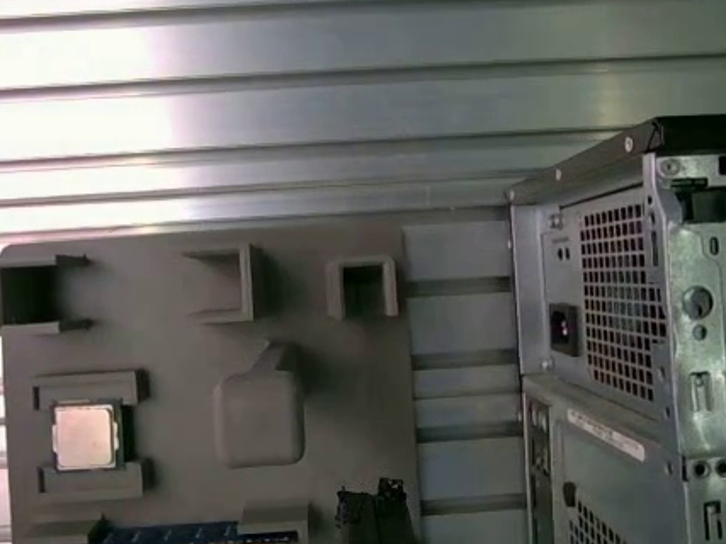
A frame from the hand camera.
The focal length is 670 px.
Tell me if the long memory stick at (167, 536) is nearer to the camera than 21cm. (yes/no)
No.
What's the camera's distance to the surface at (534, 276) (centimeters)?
Roughly 36.5cm.
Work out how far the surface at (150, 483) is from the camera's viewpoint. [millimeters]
Somewhere near 356mm.
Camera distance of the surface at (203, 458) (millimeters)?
It's about 358mm away.
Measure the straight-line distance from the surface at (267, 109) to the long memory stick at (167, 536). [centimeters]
Straight line: 23.2cm.
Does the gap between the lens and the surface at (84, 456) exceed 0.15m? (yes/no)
Yes.
